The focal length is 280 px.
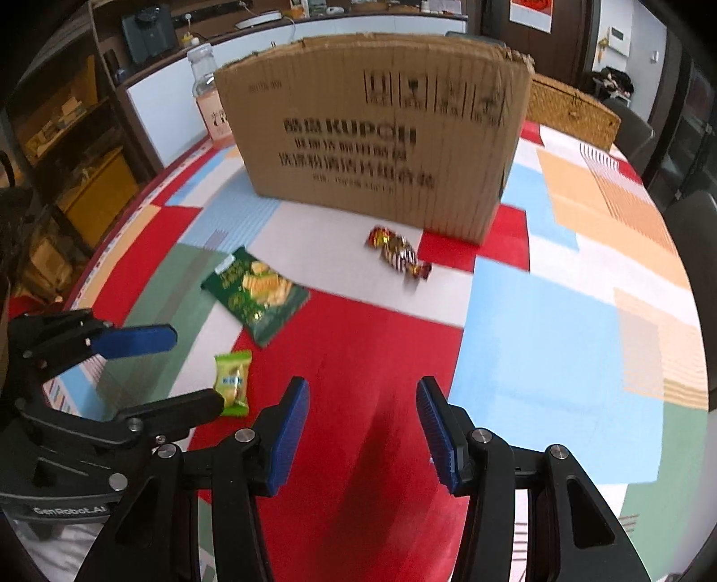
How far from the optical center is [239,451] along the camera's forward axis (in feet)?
0.22

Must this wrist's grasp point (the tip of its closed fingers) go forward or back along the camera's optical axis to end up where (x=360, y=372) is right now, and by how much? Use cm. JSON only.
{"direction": "forward", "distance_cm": 4.2}

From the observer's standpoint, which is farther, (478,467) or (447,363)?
(447,363)

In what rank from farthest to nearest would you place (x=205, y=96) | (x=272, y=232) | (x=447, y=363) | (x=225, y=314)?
(x=205, y=96) > (x=272, y=232) > (x=225, y=314) > (x=447, y=363)

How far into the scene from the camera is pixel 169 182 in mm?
328

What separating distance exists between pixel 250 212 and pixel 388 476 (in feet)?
0.87

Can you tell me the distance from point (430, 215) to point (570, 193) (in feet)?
0.73

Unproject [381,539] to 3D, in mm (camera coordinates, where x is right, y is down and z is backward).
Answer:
(11, 133, -118)

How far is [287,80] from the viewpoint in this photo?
5.33 inches

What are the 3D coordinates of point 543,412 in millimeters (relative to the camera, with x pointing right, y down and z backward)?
(119, 68, -144)

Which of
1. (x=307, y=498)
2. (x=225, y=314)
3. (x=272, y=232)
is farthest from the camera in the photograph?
(x=272, y=232)

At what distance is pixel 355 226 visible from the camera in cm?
23.3

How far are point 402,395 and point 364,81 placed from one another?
7.61 inches

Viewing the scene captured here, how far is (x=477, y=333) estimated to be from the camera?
177 millimetres

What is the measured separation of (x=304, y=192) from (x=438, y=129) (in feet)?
0.46

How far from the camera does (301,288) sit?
0.649 ft

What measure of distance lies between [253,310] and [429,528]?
185 millimetres

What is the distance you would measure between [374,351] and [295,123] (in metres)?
0.18

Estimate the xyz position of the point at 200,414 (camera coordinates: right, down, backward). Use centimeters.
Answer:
(-7.5, 5.0, -10.6)

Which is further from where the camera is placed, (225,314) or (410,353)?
(225,314)

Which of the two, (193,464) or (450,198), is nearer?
(193,464)

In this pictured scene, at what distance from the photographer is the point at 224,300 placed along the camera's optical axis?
195mm

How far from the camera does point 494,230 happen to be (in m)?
0.22

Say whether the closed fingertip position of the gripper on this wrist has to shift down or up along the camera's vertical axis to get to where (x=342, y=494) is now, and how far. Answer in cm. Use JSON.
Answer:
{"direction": "down", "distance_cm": 7.1}

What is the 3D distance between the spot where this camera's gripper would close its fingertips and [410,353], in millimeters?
54

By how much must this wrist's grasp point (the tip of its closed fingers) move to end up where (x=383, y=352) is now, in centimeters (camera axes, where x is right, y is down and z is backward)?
(1.2, -0.9, -4.7)

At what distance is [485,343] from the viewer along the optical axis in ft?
0.56
